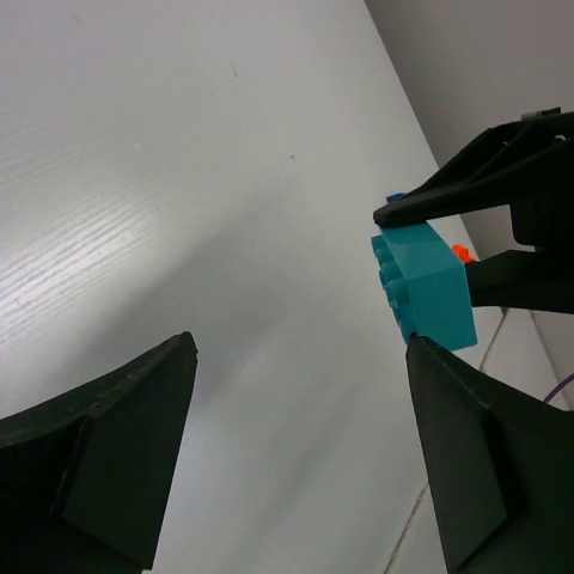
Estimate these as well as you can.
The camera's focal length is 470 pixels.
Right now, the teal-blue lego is 2 in from the gripper tips.
